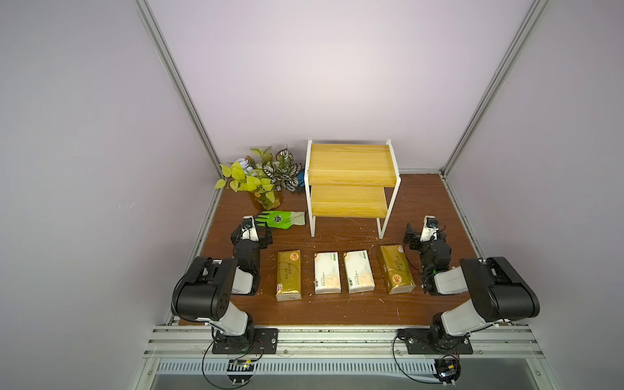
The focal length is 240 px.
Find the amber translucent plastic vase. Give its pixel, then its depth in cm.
(262, 200), 102.9 cm
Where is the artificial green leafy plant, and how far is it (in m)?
(263, 171), 0.845 m
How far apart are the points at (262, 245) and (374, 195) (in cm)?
46.3
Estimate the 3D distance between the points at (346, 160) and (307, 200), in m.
0.201
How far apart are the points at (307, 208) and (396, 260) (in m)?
0.369
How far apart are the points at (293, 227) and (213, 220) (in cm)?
37.2
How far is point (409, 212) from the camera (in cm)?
107.6
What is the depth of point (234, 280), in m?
0.528
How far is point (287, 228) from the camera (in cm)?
101.1
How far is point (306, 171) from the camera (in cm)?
73.8
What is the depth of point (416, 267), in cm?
81.7
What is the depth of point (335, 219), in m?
1.044
